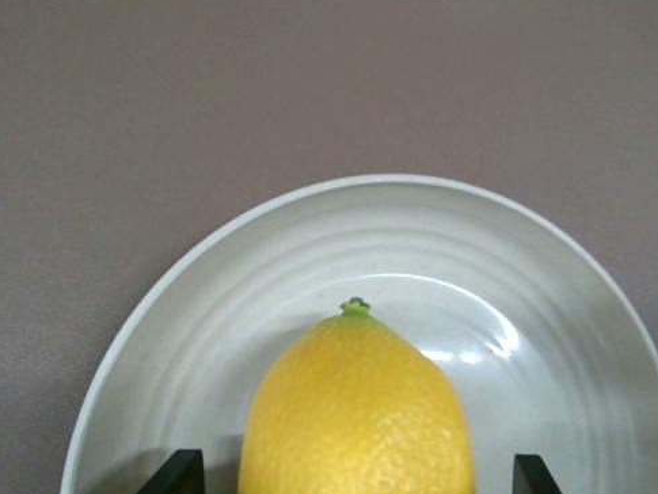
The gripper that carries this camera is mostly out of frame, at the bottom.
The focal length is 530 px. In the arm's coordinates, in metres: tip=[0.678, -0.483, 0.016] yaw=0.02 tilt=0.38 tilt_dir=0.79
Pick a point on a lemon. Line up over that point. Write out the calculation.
Lemon: pixel (357, 464)
Spot straight below the gripper: (359, 478)
Gap right in the picture: about -0.012 m
Gap up in the picture: about 0.013 m
Picture right, in the arm's axes = (cos(yaw), sin(yaw)) = (cos(0.02), sin(0.02)) = (1.000, 0.020)
Picture up, in the arm's axes = (-sin(yaw), cos(yaw)) = (-0.020, 1.000)
Move = gap right * picture right + gap up * picture up = -0.012 * (1.000, 0.020) + 0.013 * (-0.020, 1.000) = (-0.012, 0.013) m
New position = tip + move = (0.678, -0.483) + (-0.012, 0.013) = (0.666, -0.470) m
Length of the move = sqrt((-0.012)^2 + 0.013^2) = 0.018 m
Lined up before moving (within 0.02 m)? 0.018 < 0.02, so yes
